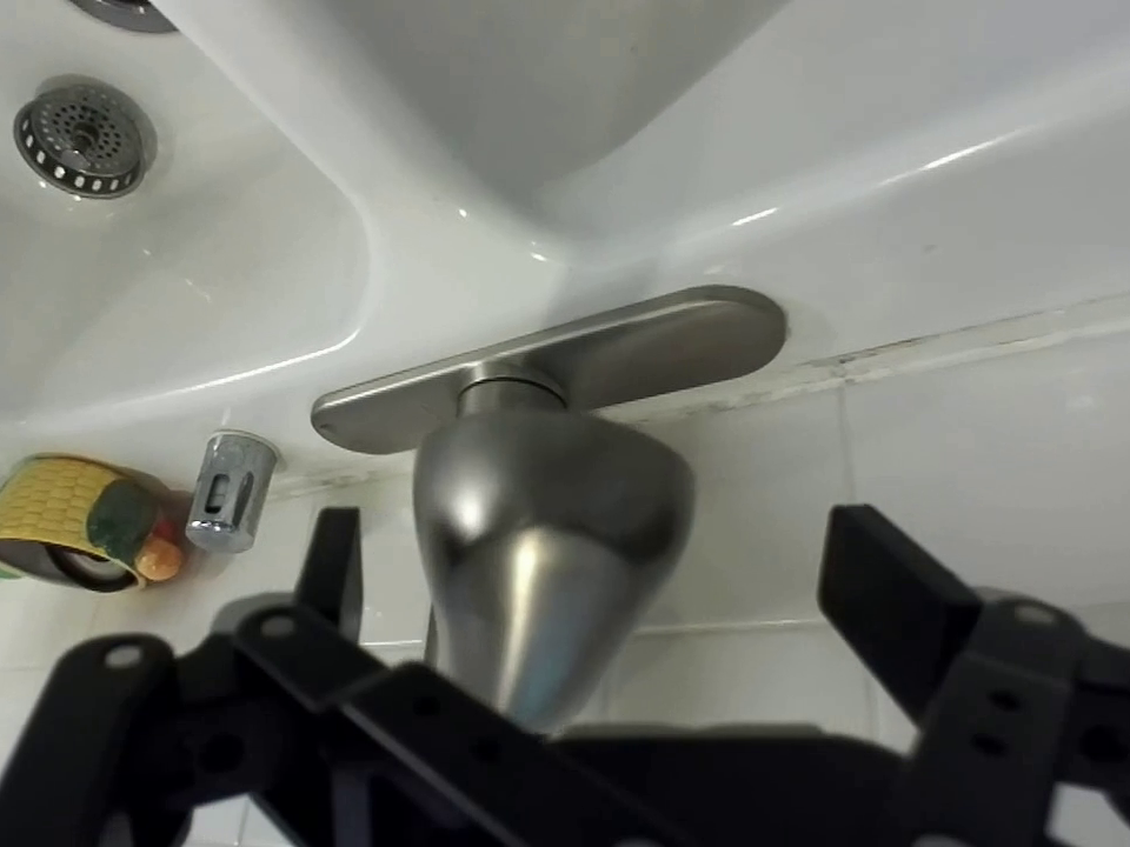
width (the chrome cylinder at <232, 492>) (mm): 41
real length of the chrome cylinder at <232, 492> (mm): 74
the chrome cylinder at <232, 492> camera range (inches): 20.1
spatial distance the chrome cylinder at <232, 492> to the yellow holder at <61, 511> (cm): 13.2
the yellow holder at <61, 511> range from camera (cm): 56.0
